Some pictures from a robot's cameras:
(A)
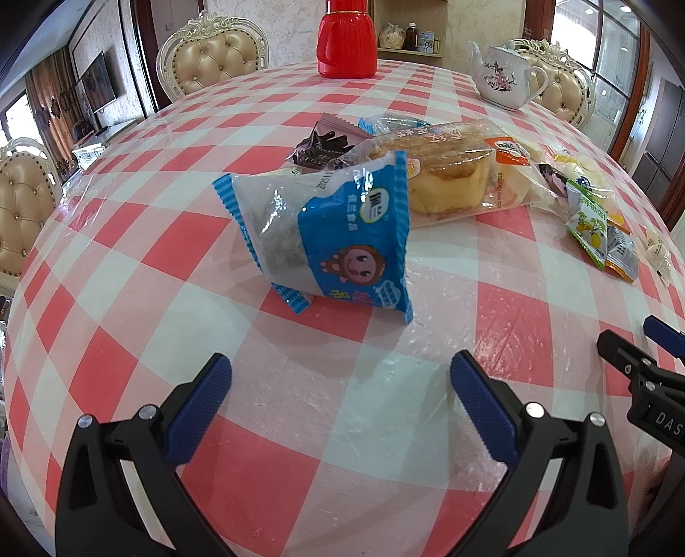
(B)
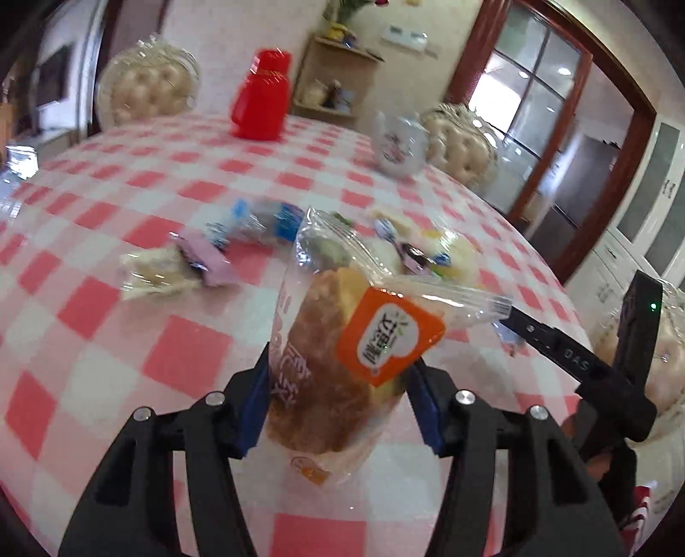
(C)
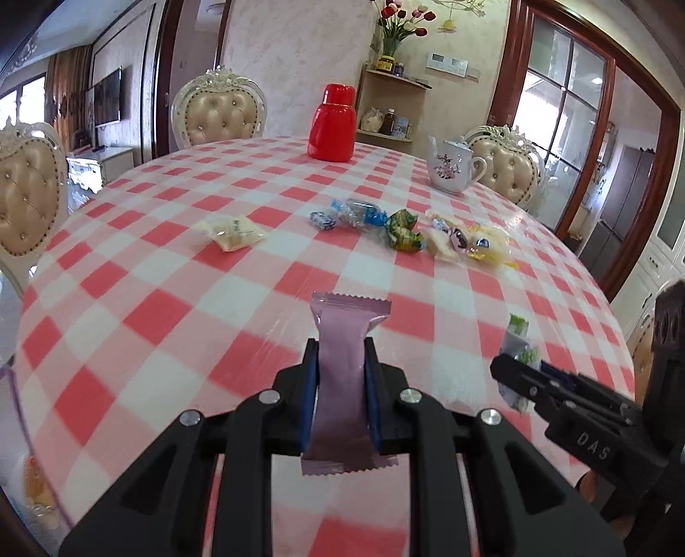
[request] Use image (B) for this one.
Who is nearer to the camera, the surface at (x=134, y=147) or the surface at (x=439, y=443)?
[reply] the surface at (x=439, y=443)
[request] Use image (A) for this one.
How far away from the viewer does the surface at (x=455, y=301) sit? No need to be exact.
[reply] Roughly 5 inches.
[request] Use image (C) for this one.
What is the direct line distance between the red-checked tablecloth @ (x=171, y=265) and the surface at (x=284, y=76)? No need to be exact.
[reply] Close to 59 inches.
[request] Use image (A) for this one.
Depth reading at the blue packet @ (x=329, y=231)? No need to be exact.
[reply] 4 inches from the camera.
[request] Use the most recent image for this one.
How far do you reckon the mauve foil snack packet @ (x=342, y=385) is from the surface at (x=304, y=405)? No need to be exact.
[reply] Roughly 1 inch in a straight line.
